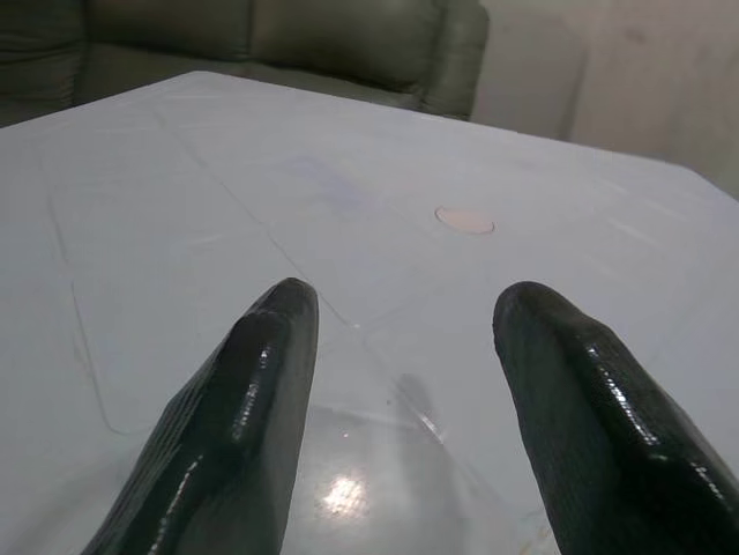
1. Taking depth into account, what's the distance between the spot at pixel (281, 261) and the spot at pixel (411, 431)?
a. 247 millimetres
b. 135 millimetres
b. 135 millimetres
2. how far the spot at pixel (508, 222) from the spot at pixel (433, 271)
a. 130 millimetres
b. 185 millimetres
a. 130 millimetres
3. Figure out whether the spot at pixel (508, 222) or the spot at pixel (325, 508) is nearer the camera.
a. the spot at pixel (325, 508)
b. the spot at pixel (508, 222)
a. the spot at pixel (325, 508)
